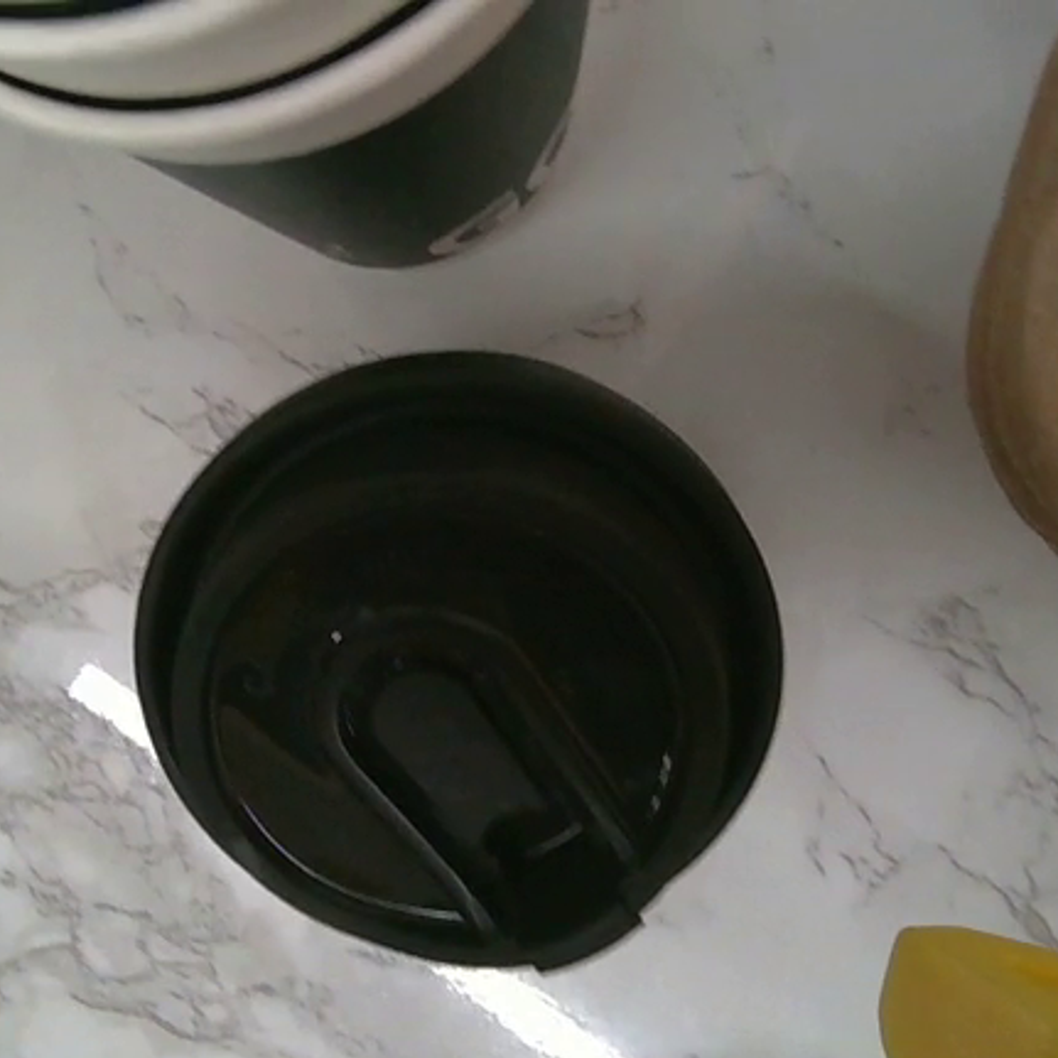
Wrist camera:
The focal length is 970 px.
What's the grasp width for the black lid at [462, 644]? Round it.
8 cm
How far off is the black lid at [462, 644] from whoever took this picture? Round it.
12 cm
